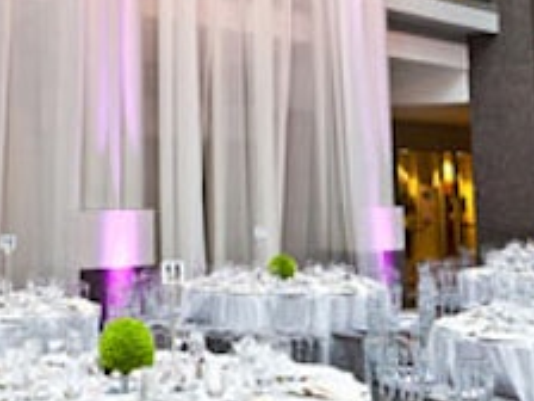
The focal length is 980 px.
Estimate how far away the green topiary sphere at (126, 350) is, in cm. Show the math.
Edge pixels: (126, 316), (126, 376)
Real span ≈ 22.2 cm
Span in the image = 376 - 316 = 60 px
Distance from the camera = focal length * real span / span in the image = 980 * 22.2 / 60 = 362.6 cm
